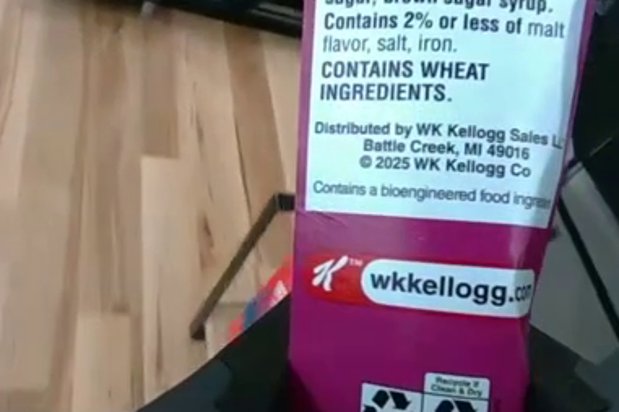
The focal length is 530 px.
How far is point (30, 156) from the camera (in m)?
0.407
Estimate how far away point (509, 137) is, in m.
0.070
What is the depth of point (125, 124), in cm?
46.1
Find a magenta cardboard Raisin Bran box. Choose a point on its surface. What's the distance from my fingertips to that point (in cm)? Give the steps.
Where the fingertips would meet: at (386, 318), depth ≈ 11.0 cm
Magenta cardboard Raisin Bran box: at (449, 12), depth ≈ 7.0 cm
Forward = object depth - fingertip depth = 7.0 - 11.0 = -4.0 cm
Right of the fingertips ≈ 0.5 cm
Down from the fingertips ≈ -4.8 cm
Total distance = sqrt(forward^2 + right^2 + down^2) = sqrt((-4.0)^2 + 0.5^2 + (-4.8)^2) = 6.3 cm
